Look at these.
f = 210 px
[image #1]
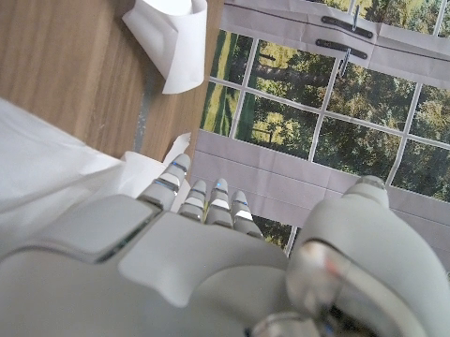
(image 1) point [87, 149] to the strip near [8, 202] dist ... 3.5 cm
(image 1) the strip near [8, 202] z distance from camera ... 10.0 cm
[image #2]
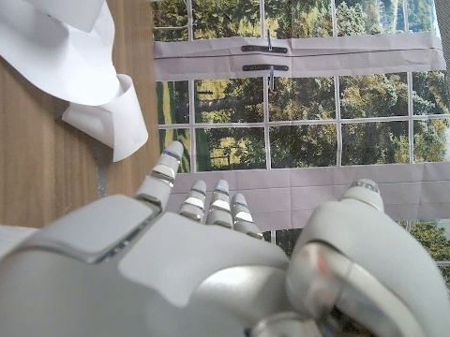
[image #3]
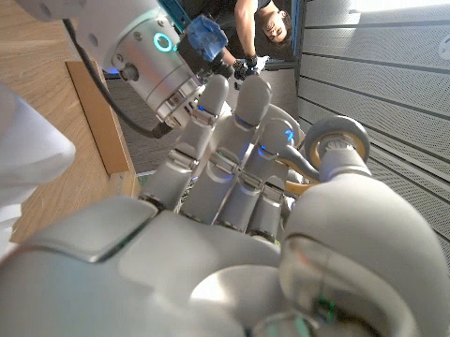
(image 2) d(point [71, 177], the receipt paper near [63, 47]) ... 12.2 cm
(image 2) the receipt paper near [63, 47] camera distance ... 24.0 cm
